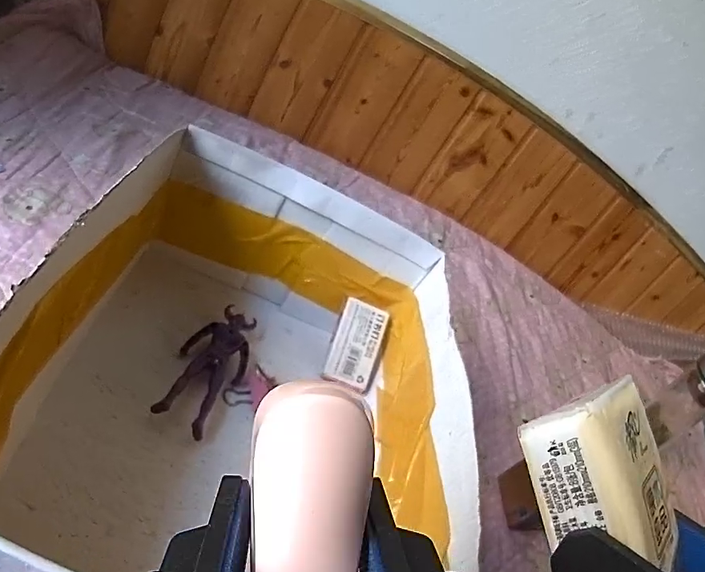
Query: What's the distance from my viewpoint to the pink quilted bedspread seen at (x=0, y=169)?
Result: 15.0 inches
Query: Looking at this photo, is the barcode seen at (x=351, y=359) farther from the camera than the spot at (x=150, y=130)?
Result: No
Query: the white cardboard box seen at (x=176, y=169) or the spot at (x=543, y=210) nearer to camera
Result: The white cardboard box seen at (x=176, y=169)
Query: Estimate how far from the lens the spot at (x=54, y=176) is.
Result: 16.2 inches
